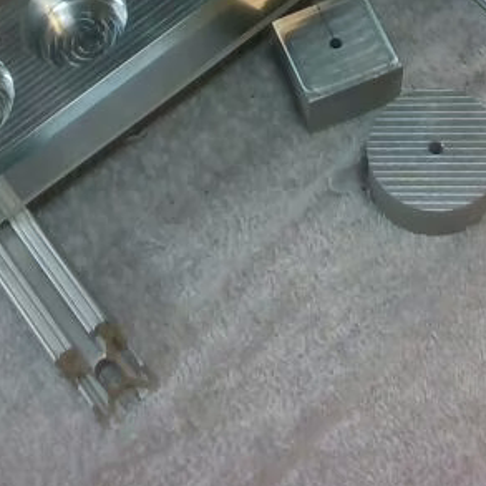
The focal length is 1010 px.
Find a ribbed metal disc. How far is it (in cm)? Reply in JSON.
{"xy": [435, 143], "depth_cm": 37.3}
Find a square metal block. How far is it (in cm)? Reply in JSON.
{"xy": [342, 62], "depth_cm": 39.0}
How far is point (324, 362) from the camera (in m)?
0.37
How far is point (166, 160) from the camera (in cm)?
41.6
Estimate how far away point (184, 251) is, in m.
0.40
